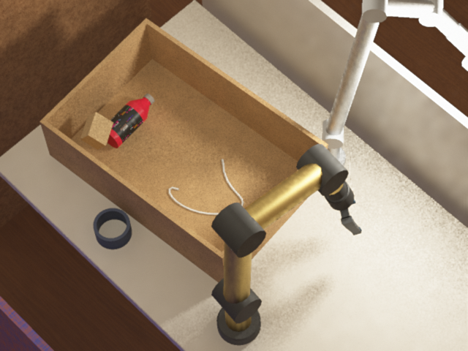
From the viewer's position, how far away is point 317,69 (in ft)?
12.686

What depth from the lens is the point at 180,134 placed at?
3882 mm

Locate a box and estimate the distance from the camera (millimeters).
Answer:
(96, 131), 3761 millimeters

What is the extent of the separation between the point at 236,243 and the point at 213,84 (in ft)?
2.592

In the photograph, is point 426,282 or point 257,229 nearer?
point 257,229

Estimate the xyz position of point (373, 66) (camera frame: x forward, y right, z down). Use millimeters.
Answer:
(3610, 338, -263)

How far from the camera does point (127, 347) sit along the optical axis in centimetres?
441.3

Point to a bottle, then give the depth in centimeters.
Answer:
(129,120), 383.7 centimeters

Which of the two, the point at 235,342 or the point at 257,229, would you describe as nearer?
the point at 257,229

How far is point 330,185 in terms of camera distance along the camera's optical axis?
3345 mm

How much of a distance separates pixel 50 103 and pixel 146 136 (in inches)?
22.48

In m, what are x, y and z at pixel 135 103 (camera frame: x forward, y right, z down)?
(3.856, -0.255, -0.186)

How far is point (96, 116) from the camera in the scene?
377.1cm

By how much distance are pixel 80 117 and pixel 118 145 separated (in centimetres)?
12.7

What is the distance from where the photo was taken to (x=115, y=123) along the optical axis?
3.830 metres

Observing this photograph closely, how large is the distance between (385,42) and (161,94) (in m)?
1.196

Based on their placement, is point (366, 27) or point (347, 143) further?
point (347, 143)

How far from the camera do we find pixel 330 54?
147.59 inches

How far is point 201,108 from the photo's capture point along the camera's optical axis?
3918 mm
